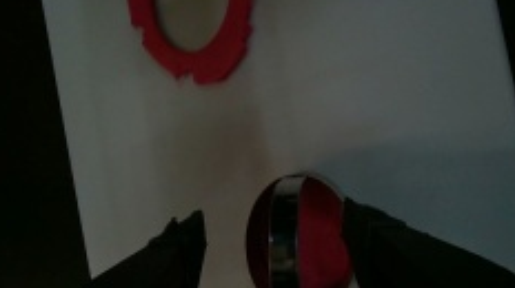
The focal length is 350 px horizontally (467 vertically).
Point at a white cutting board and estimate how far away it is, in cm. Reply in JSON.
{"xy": [376, 65], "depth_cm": 19.2}
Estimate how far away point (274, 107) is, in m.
0.208
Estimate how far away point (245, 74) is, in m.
0.212
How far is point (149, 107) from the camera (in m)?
0.230
